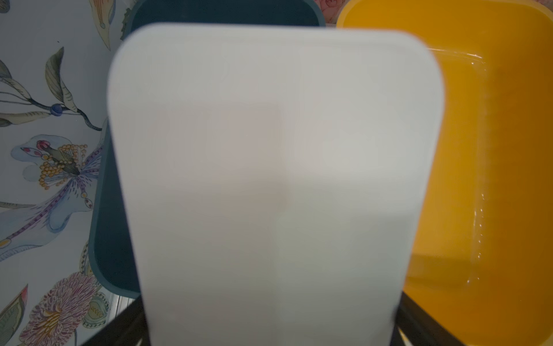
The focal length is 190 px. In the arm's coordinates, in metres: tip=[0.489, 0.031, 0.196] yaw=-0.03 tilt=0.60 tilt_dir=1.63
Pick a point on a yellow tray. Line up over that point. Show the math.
Yellow tray: pixel (481, 273)
Where the gripper would land: (282, 224)
Offset right in the picture ≈ 0.256 m
Offset up in the picture ≈ -0.057 m
Picture right, in the arm's axes = (cos(yaw), sin(yaw)) = (cos(-0.03), sin(-0.03)) = (1.000, -0.030)
Picture up, in the arm's axes = (-sin(yaw), cos(yaw)) = (0.030, 1.000)
Move = offset right × picture right + offset up × picture up = 0.256 × (1.000, -0.030) + (-0.057) × (0.030, 1.000) = (0.254, -0.065) m
New position = tip + move = (0.489, 0.031) + (0.254, -0.065) = (0.743, -0.034) m
Distance to move = √(0.254² + (-0.065)²) = 0.262 m
Lined up before the move (within 0.02 m)? 0.262 ≥ 0.02, so no
